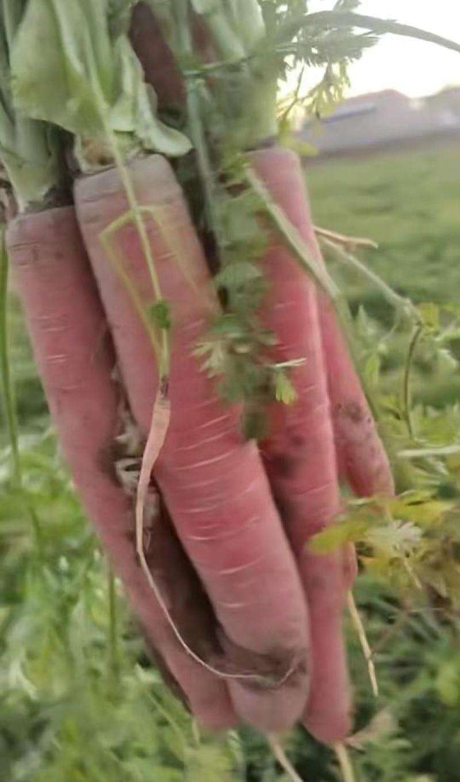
What distance separates the green stalk near x=321, y=281 from the camera?
(a) 23.0 cm
(b) 66.7 cm
(c) 39.2 cm
(d) 13.5 cm
(b)
What distance separates the carrot near x=305, y=447 from the camera?
(a) 41.0 cm
(b) 22.9 cm
(c) 12.8 cm
(d) 73.3 cm
(d)
What distance separates the yellow leaf near x=337, y=535 from the camera?
(a) 41.2 cm
(b) 66.3 cm
(b)
What distance separates the surface at x=100, y=178 from the camera?
(a) 225.1 cm
(b) 120.9 cm
(c) 64.9 cm
(c)
What distance separates the surface at x=50, y=164 from the camera?
(a) 108.7 cm
(b) 40.3 cm
(c) 178.5 cm
(d) 66.2 cm
(d)
What distance separates the surface at x=318, y=581 from the camera?
(a) 76.1 cm
(b) 220.0 cm
(c) 154.4 cm
(d) 108.4 cm
(a)
